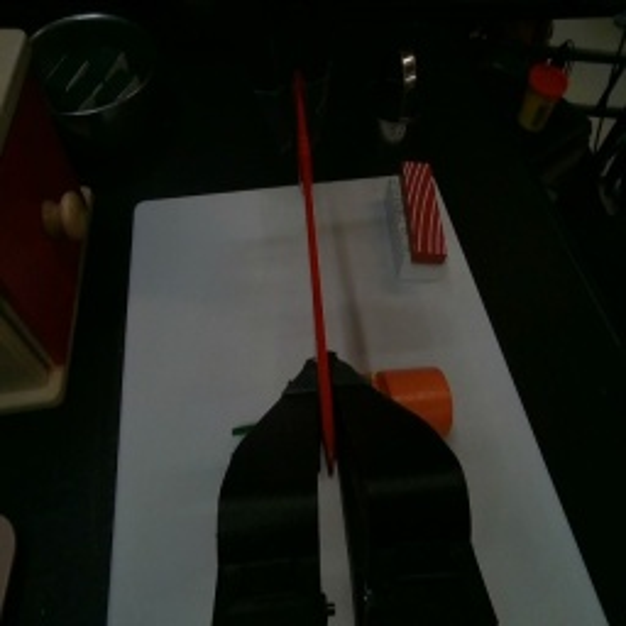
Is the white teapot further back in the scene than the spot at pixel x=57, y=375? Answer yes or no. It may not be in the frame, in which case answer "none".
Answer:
none
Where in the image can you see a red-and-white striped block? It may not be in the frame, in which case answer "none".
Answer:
x=421, y=209
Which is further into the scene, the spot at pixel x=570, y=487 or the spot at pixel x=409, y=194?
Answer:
The spot at pixel x=409, y=194
